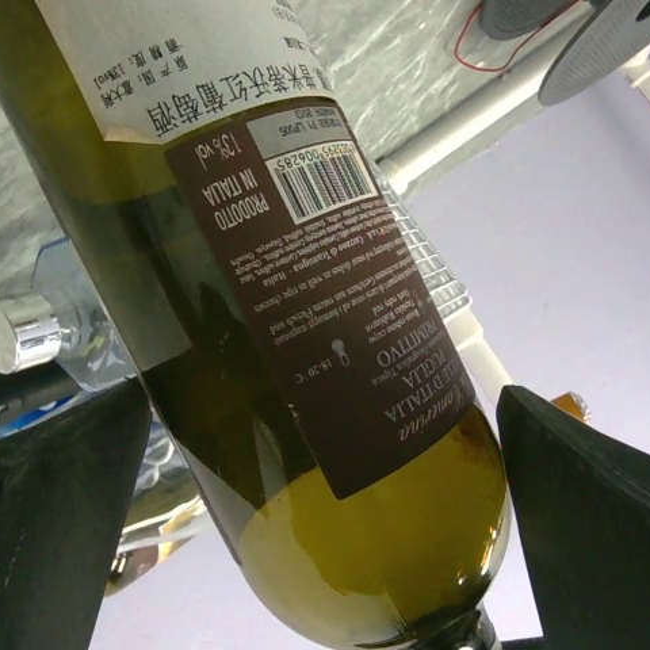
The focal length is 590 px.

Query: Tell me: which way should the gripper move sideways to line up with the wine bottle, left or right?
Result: left
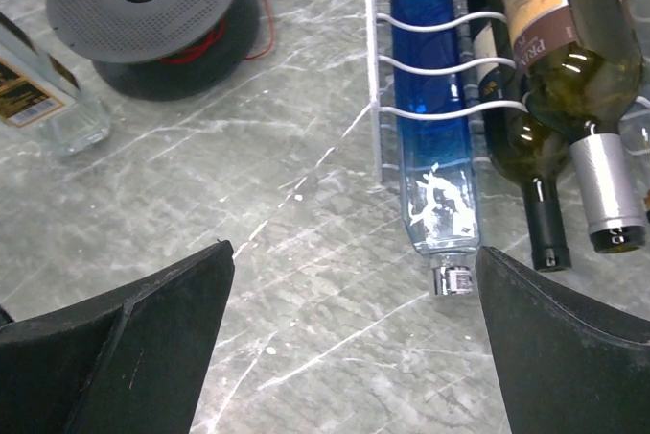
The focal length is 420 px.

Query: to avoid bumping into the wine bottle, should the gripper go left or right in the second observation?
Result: left
